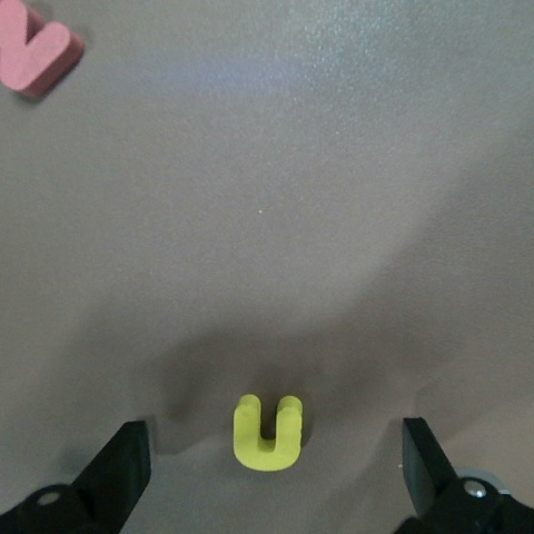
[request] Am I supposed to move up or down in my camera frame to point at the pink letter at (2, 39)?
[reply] It's up.
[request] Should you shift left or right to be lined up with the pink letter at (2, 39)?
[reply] That's left.
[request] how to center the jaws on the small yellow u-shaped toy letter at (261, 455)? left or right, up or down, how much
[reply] 0.4 centimeters left and 0.2 centimeters down in the tool frame.
